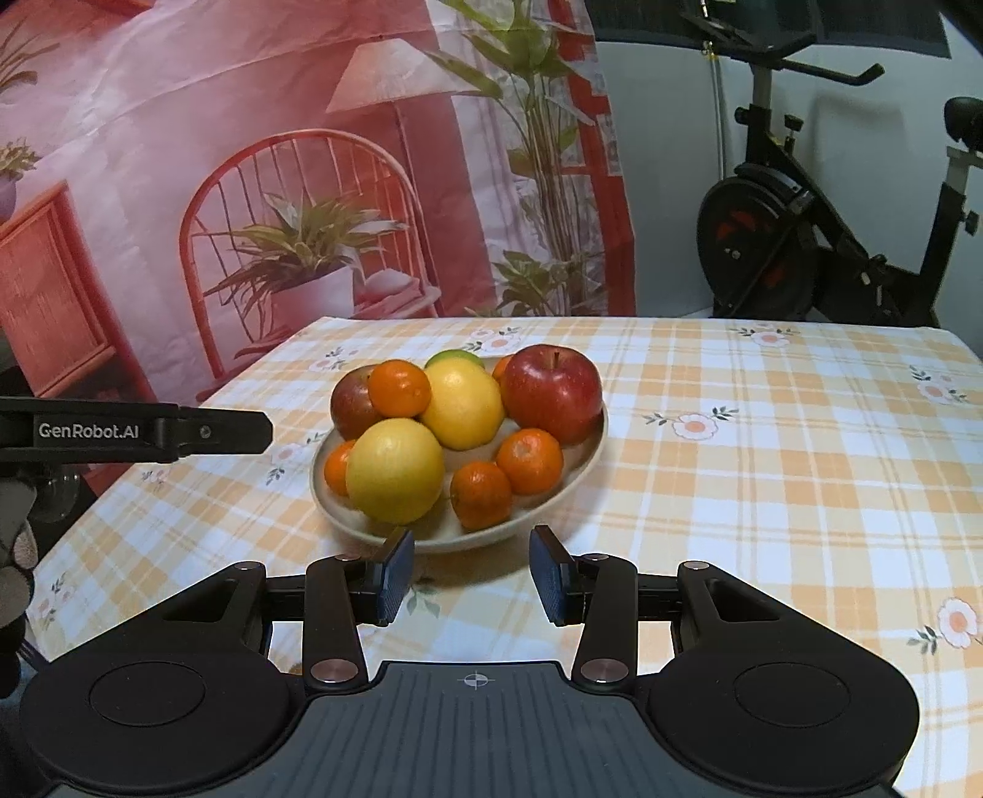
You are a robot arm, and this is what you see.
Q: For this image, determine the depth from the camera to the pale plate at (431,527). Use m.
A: 0.259 meters
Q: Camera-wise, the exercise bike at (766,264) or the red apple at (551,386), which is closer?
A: the red apple
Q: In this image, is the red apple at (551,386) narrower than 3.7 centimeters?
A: no
